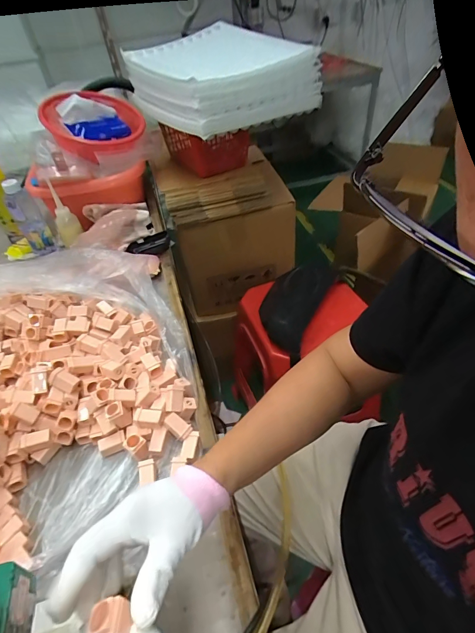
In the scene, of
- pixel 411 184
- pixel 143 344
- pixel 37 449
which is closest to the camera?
pixel 37 449

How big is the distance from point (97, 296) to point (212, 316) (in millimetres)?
492

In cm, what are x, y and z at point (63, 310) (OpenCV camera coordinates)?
(-30.0, -1.0, 60.6)

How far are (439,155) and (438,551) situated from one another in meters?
1.68

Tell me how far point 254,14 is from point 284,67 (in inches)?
59.03

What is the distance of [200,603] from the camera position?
35.5cm

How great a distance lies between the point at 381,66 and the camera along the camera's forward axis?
192.2 cm

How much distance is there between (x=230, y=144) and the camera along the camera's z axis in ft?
2.93

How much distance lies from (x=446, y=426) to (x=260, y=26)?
2132 mm

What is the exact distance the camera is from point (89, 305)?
2.004 feet

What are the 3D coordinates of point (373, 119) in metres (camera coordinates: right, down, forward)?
(0.768, -1.113, 1.993)

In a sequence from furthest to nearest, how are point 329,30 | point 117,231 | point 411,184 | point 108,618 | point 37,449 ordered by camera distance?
point 329,30, point 411,184, point 117,231, point 37,449, point 108,618

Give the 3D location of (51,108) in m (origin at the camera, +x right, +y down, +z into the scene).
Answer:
(-0.410, -0.460, 0.779)

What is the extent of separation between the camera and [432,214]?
1646 mm

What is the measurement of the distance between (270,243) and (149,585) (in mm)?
838

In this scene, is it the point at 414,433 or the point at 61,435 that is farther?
the point at 61,435

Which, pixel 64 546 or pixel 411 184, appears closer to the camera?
pixel 64 546

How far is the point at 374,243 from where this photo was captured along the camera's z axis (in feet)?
3.96

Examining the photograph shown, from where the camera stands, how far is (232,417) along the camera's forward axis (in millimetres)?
1204

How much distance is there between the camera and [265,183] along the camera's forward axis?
33.50 inches

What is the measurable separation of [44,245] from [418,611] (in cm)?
92.8

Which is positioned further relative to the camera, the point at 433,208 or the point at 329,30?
the point at 329,30

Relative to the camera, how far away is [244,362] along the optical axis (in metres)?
1.10
